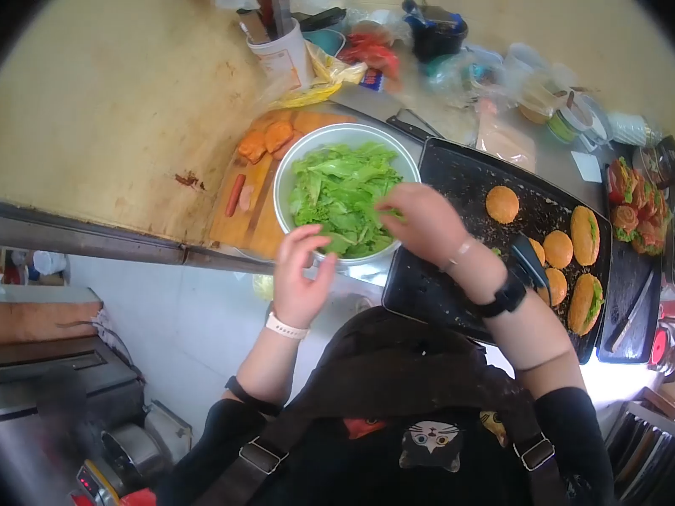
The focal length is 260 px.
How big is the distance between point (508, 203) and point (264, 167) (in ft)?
1.85

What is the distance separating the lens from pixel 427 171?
537 millimetres

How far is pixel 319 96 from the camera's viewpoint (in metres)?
0.59

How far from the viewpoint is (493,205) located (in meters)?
0.47

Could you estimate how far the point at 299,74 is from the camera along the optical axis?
0.56 meters

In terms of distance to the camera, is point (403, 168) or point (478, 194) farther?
point (478, 194)

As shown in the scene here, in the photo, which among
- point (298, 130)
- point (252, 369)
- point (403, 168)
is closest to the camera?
point (252, 369)

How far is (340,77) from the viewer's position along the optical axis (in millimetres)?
581

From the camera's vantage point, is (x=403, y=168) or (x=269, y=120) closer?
(x=403, y=168)

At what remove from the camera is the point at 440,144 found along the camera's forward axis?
527 mm

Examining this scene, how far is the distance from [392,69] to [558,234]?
574mm

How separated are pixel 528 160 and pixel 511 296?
1.554ft

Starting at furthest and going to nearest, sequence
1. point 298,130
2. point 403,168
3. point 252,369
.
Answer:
1. point 298,130
2. point 403,168
3. point 252,369

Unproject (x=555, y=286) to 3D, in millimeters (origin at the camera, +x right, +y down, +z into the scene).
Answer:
(471, 65, 410)

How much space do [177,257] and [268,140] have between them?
350mm

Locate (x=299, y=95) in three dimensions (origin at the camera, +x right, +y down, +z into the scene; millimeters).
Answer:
(-101, -409, 580)

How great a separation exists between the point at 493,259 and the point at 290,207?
342mm

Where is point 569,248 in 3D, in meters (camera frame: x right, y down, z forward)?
(0.528, -0.019, 0.417)

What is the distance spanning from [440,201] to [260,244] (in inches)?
16.34

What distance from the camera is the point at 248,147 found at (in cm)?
58.0

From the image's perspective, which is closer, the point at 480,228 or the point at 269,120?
the point at 480,228

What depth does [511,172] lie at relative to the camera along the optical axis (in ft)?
1.66

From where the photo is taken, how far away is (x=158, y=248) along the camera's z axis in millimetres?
444
